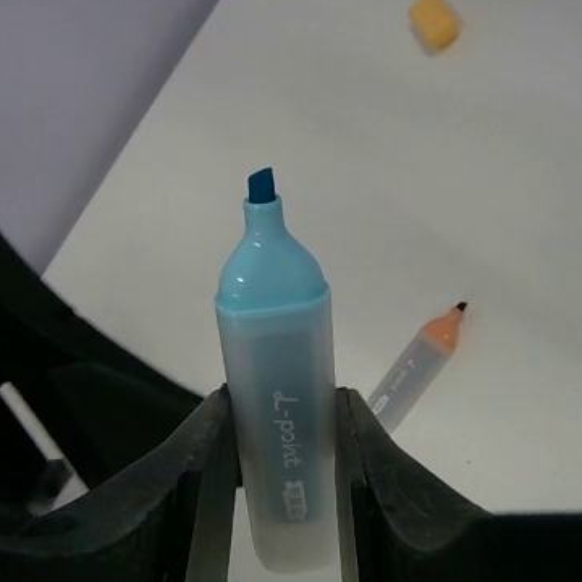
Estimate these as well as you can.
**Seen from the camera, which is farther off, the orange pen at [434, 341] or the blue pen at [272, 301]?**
The orange pen.

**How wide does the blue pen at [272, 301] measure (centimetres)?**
About 2.3 cm.

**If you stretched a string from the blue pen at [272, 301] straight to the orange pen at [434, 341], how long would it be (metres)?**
About 0.251 m.

